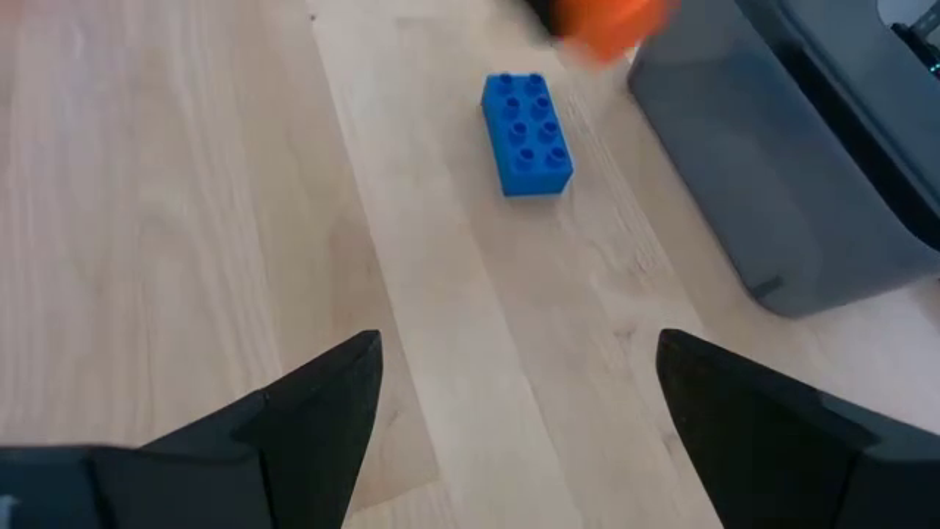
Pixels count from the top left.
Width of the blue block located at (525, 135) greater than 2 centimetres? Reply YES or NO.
YES
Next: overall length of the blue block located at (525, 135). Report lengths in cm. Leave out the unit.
6.5
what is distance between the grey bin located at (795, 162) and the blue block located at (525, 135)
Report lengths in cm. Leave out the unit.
11.5
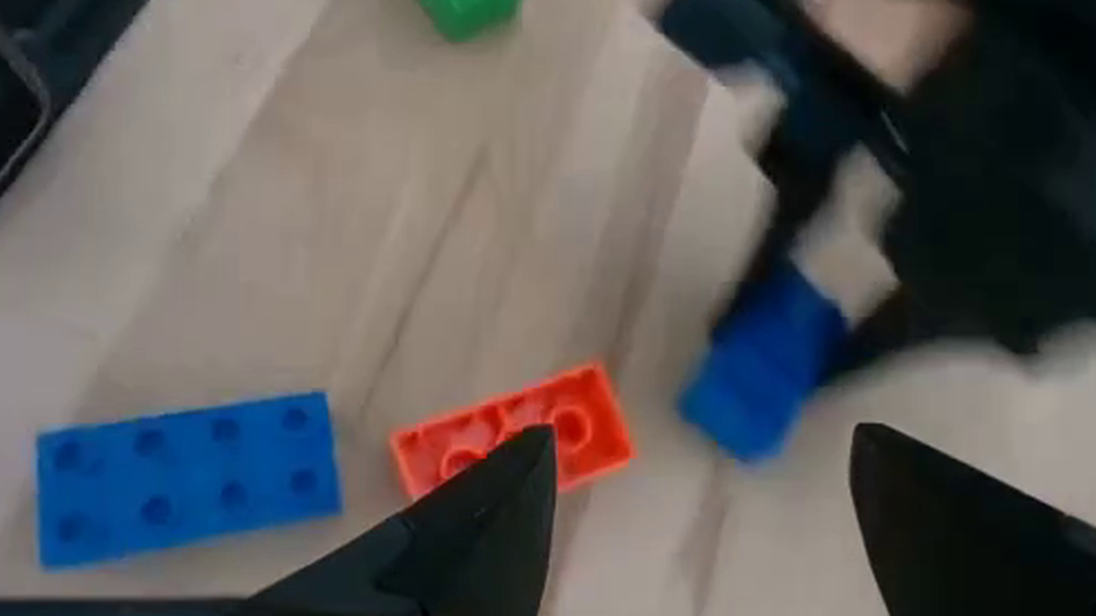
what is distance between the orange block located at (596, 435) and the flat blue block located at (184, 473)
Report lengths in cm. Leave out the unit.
10.5
